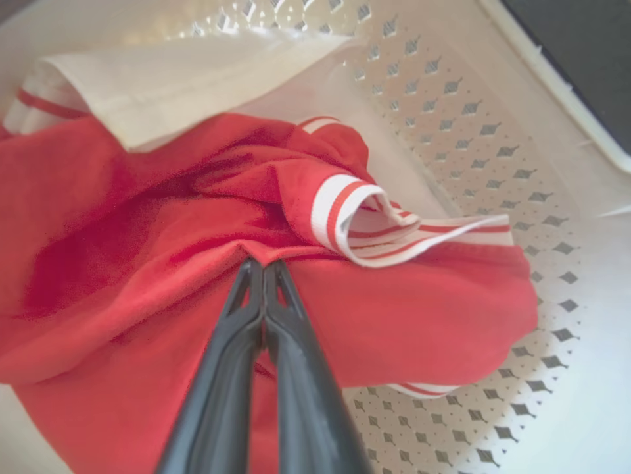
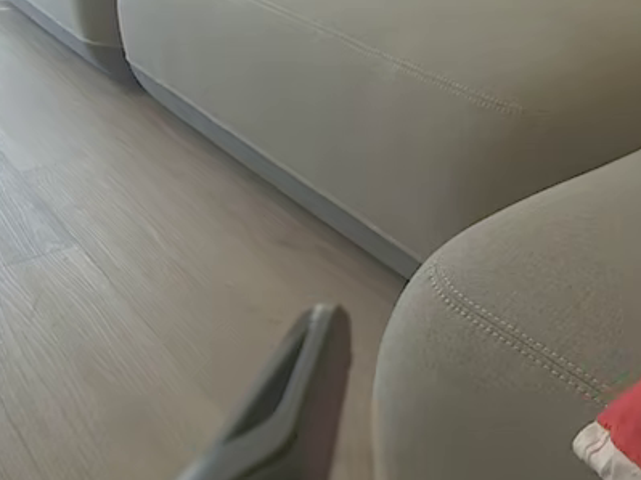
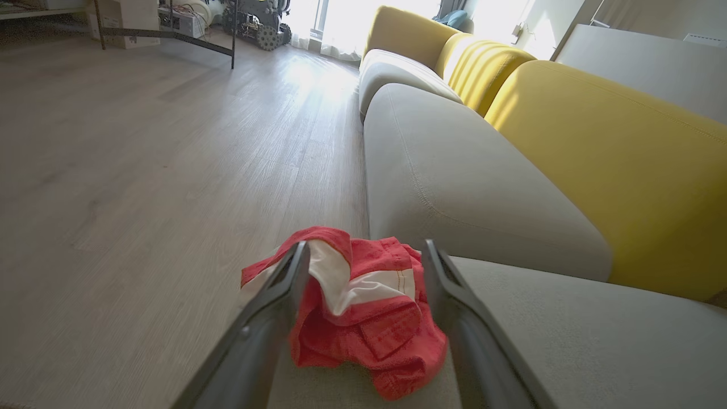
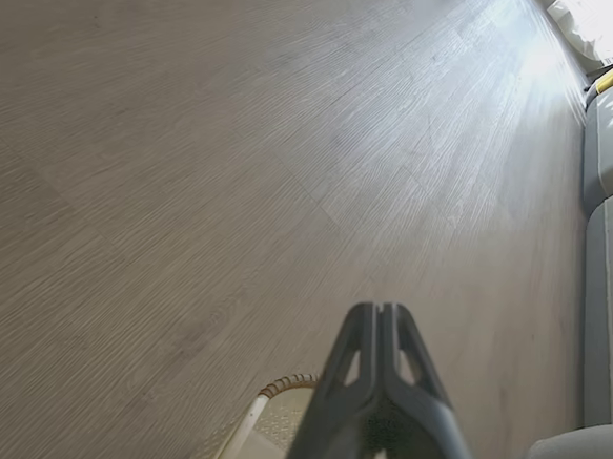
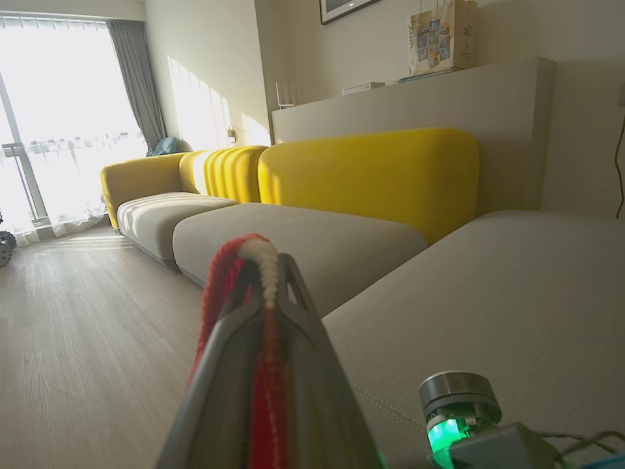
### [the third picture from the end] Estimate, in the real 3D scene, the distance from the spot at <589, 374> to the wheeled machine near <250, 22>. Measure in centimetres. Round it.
about 340 cm

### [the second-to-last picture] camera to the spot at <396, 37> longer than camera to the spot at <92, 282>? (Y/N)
Y

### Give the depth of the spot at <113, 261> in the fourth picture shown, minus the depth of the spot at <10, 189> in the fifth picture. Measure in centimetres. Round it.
-214 cm

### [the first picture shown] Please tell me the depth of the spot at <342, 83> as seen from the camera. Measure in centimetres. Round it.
about 17 cm

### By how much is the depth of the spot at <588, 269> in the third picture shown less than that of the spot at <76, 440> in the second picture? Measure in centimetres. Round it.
30 cm

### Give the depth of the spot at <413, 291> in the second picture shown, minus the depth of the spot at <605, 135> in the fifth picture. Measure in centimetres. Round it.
-66 cm

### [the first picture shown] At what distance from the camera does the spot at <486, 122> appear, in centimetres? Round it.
about 15 cm

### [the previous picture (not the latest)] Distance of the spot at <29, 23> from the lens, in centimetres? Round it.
about 67 cm

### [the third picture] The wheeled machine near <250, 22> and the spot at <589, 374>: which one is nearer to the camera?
the spot at <589, 374>

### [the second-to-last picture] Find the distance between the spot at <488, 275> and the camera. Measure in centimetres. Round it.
about 110 cm

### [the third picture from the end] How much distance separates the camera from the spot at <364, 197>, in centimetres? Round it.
about 117 cm

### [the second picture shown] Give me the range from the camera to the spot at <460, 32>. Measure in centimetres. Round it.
about 94 cm

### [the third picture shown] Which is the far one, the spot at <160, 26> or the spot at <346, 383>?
the spot at <160, 26>

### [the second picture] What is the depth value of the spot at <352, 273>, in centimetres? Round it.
about 117 cm

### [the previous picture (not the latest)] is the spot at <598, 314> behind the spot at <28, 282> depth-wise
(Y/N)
Y

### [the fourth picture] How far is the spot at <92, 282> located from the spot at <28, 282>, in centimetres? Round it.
about 6 cm

